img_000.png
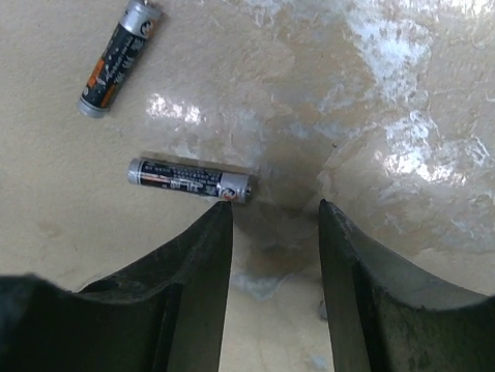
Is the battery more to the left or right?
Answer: left
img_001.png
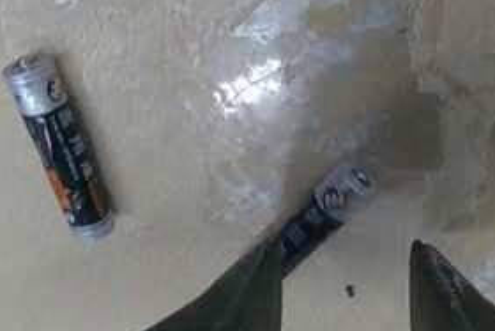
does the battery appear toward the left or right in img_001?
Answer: left
